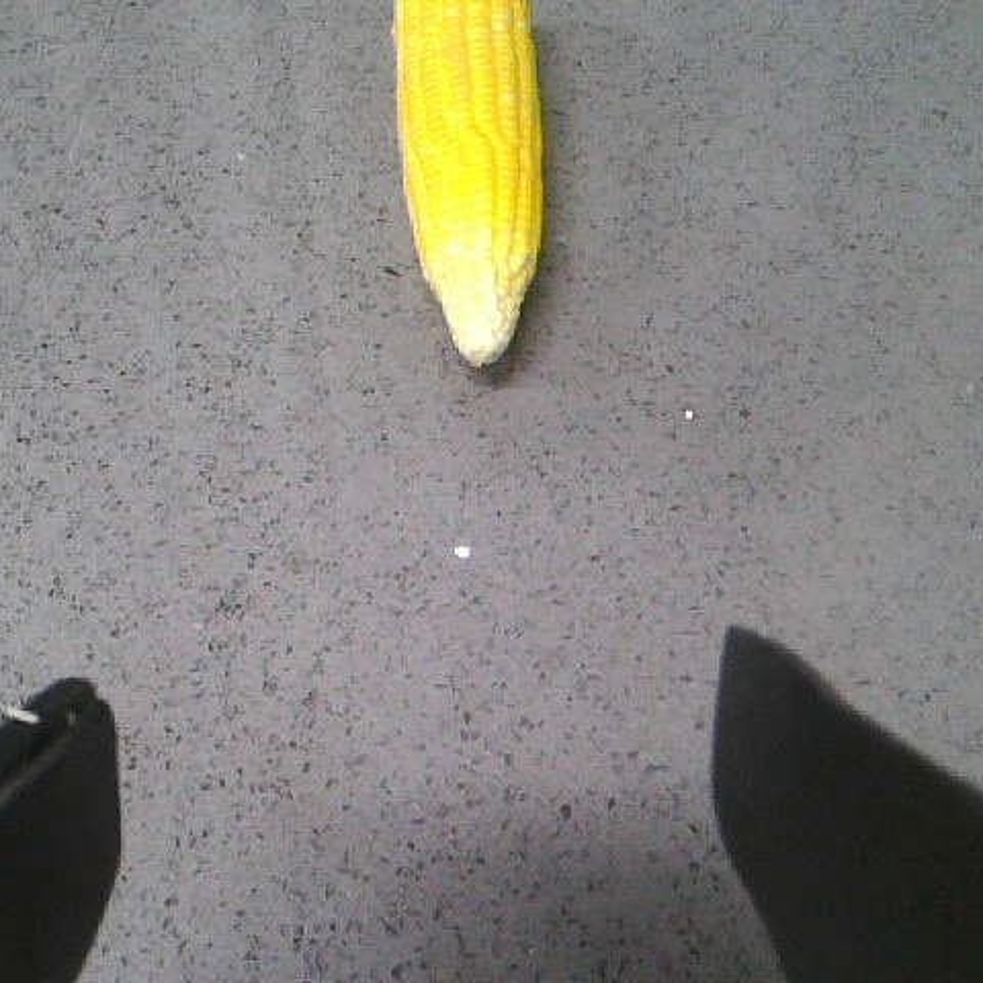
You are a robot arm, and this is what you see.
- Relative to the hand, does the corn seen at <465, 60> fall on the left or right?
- Right.
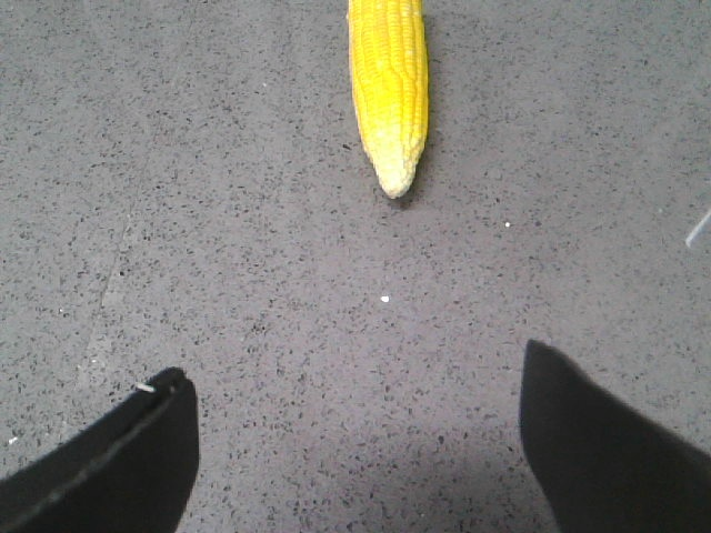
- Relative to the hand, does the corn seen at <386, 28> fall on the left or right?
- Right.
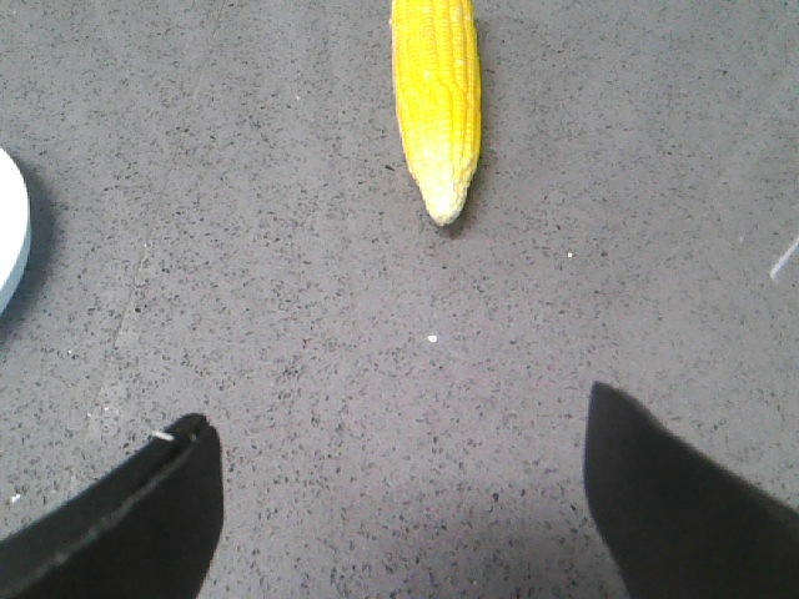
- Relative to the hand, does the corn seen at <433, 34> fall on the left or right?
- Right.
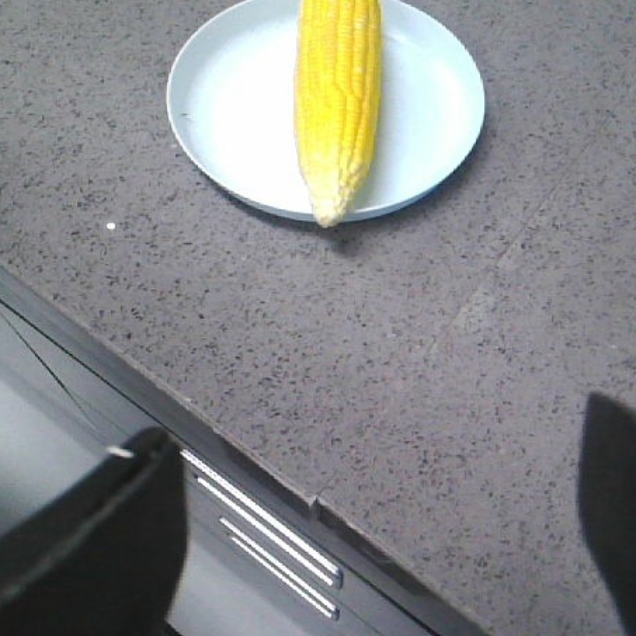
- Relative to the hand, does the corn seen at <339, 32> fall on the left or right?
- Left.
